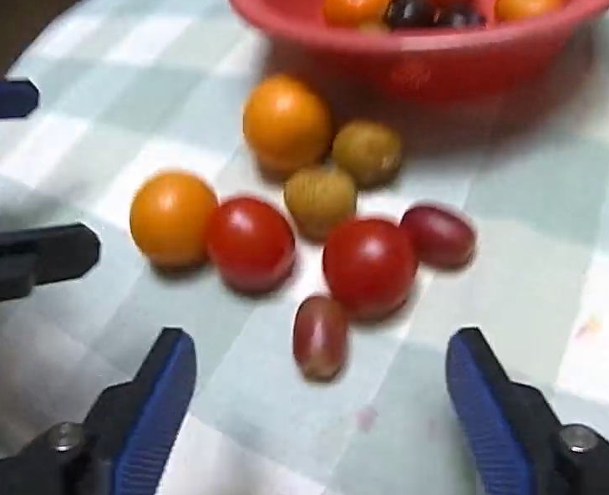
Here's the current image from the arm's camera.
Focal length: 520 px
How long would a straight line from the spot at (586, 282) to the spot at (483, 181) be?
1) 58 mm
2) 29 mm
1
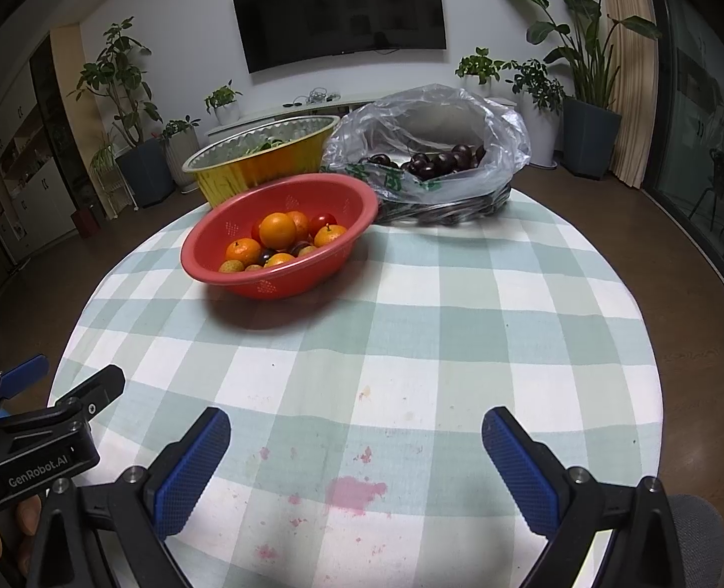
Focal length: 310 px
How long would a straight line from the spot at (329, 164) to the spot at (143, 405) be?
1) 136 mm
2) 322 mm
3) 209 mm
2
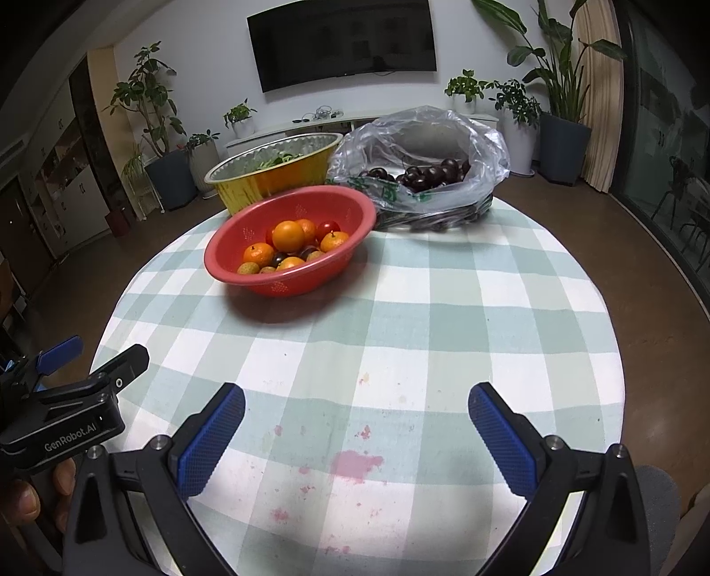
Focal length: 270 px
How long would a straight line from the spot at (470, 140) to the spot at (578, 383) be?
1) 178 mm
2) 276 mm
2
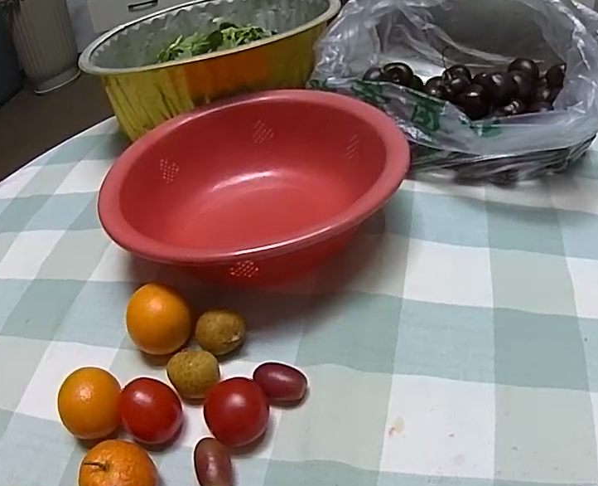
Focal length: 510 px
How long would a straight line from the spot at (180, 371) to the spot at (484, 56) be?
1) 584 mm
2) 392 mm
2
